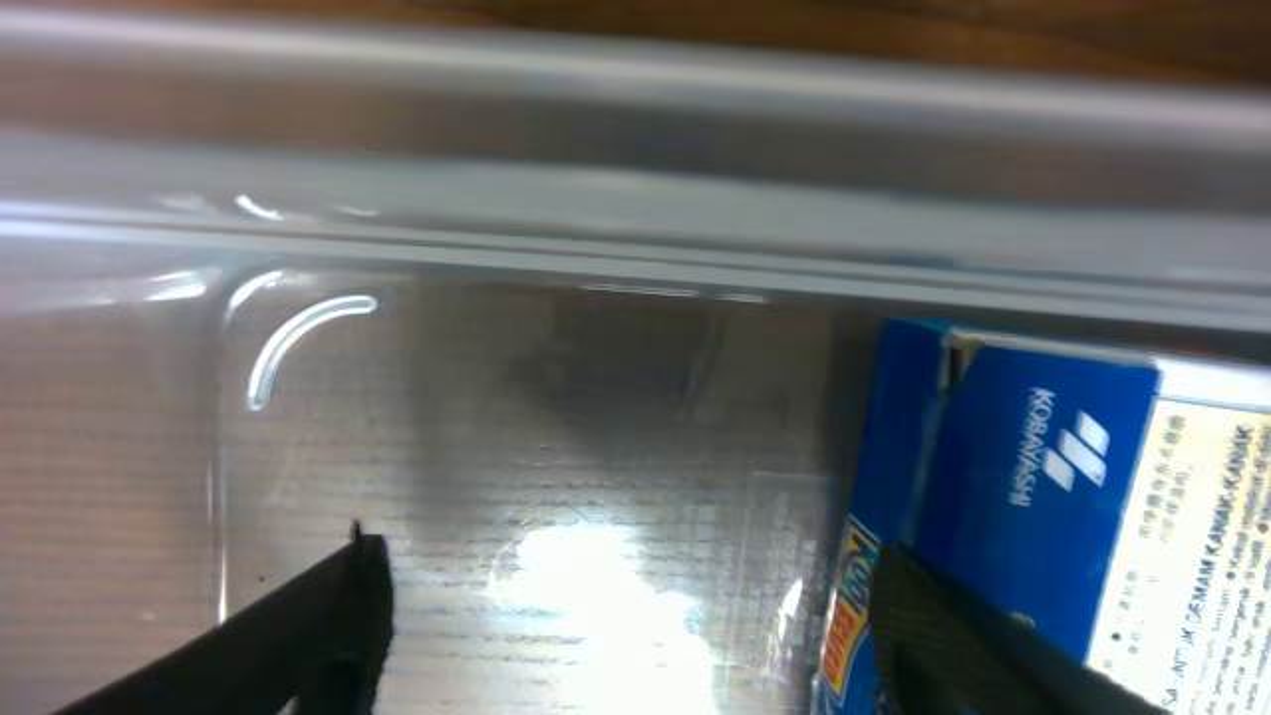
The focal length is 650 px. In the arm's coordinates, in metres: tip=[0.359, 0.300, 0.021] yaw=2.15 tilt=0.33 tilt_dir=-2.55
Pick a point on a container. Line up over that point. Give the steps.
Container: at (451, 286)
Where the gripper would land: (630, 513)
Gap right in the image ~ -0.035 m
Gap up in the image ~ 0.045 m
Image right, in the arm's axes = (cos(yaw), sin(yaw)) = (cos(2.15), sin(2.15)) = (-0.547, 0.837)
Image up, in the arm's axes = (-sin(yaw), cos(yaw)) = (-0.837, -0.547)
Move = gap right * image right + gap up * image up = -0.035 * (-0.547, 0.837) + 0.045 * (-0.837, -0.547) = (-0.019, -0.054) m
New position = tip + move = (0.359, 0.300) + (-0.019, -0.054) = (0.340, 0.246) m
Length of the move = sqrt((-0.019)**2 + (-0.054)**2) = 0.057 m
Already lined up (within 0.02 m)? 0.057 >= 0.02, so no
